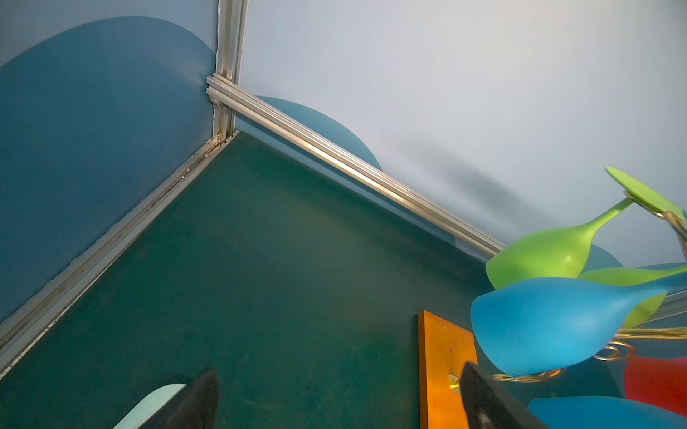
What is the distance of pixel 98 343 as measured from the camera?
10.21 inches

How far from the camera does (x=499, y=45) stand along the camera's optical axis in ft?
1.20

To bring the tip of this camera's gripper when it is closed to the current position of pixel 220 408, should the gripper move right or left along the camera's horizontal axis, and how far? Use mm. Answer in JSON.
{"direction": "left", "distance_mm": 133}

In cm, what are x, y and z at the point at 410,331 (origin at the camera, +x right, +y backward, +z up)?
(13.1, -43.8, -15.8)

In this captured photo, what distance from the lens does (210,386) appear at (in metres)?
0.09

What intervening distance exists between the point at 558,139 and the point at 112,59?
66.6 cm

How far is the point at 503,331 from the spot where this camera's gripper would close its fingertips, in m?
0.20

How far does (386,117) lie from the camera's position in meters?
0.47

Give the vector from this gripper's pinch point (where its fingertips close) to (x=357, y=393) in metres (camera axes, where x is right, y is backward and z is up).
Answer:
(0.028, -0.249, -0.154)

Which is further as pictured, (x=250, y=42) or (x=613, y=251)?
(x=613, y=251)

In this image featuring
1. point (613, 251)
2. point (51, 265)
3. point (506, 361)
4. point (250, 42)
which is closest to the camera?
point (506, 361)

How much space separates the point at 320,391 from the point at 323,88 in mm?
473

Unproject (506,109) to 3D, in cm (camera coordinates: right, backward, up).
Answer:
(29.4, -42.0, 20.9)

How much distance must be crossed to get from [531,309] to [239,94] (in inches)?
20.52

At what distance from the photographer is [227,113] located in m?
0.48

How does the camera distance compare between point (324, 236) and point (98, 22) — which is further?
point (324, 236)

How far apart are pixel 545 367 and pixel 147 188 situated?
1.785ft

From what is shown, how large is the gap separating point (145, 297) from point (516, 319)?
0.40m

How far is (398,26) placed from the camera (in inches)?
14.69

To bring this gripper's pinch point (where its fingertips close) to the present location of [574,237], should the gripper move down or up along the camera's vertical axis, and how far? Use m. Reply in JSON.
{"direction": "up", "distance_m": 0.052}

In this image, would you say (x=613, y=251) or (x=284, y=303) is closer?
(x=284, y=303)

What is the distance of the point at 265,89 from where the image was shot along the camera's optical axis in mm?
475

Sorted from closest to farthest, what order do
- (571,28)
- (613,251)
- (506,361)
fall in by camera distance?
(506,361) → (571,28) → (613,251)

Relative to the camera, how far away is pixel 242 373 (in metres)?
0.30

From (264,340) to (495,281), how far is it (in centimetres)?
32.1

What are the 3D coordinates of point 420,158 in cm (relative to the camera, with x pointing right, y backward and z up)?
(17.5, -51.2, 15.8)

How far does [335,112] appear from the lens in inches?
18.92
